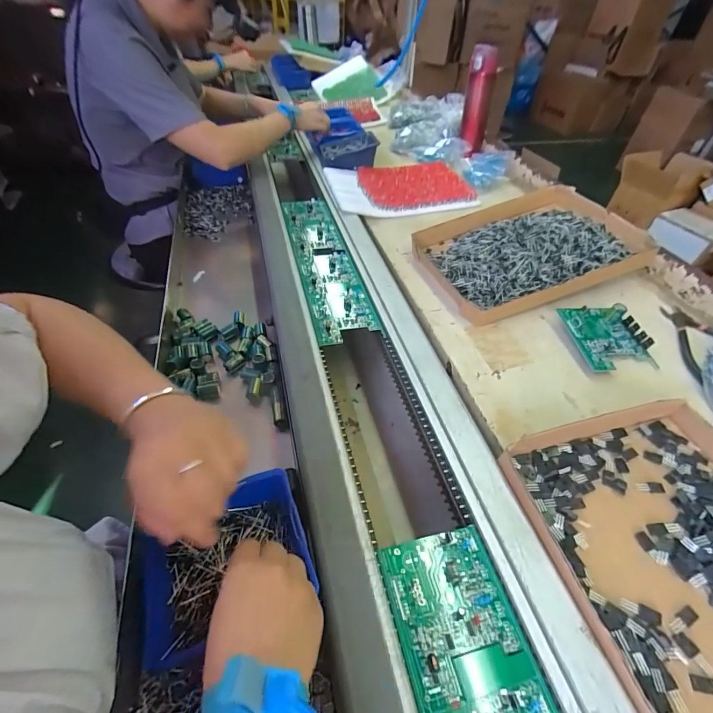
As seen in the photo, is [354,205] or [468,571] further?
[354,205]

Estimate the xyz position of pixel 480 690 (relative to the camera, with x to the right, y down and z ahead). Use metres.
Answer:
(0.089, 0.241, 0.268)

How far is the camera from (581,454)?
1.290 feet

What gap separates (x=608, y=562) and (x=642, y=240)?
1.668ft

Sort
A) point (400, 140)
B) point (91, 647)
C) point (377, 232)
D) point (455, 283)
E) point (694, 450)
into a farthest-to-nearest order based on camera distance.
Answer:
point (400, 140) > point (377, 232) > point (455, 283) > point (694, 450) > point (91, 647)

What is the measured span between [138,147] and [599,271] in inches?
40.86

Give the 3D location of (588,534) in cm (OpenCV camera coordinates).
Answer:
(21.4, 16.4, 34.4)

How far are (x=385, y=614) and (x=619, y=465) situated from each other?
0.285 metres

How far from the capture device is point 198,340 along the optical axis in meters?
0.554

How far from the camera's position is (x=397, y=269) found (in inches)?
26.49

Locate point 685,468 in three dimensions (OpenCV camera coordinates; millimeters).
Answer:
(341, 116, 386)

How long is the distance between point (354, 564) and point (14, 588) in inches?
8.66

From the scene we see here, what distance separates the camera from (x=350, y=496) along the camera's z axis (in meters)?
0.353

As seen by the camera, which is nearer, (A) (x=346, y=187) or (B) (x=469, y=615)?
(B) (x=469, y=615)

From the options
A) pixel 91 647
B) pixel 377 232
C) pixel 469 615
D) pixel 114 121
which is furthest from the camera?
pixel 114 121

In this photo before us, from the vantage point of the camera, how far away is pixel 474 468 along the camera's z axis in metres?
0.377

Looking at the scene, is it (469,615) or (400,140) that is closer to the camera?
(469,615)

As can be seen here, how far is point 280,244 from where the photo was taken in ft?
2.207

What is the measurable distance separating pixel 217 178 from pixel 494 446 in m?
0.958

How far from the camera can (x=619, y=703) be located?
0.256m

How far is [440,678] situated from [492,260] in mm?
547

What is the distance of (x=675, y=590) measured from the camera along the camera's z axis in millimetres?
316

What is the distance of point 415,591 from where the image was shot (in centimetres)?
30.9
